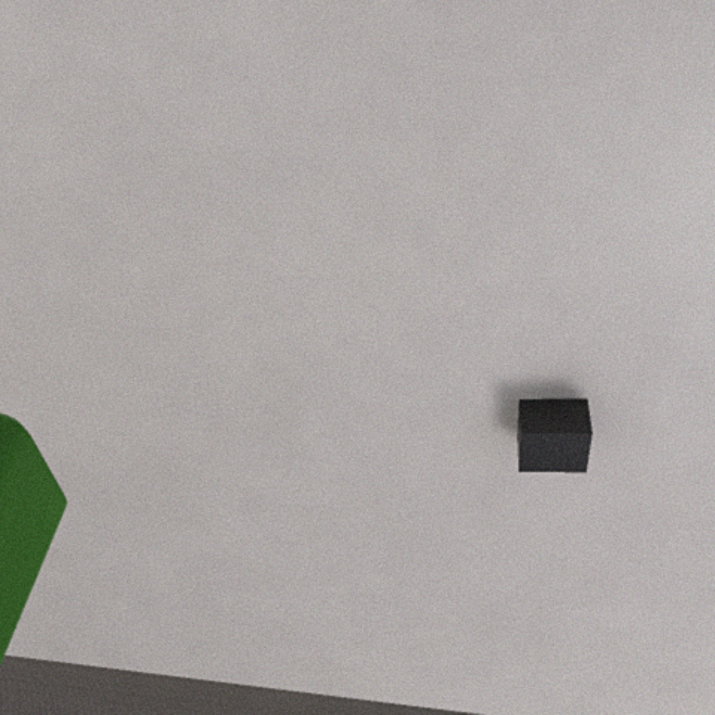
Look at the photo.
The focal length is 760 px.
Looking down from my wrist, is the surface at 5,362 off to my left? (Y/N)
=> Y
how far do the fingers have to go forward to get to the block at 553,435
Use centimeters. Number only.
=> 9.0
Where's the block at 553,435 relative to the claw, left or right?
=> right
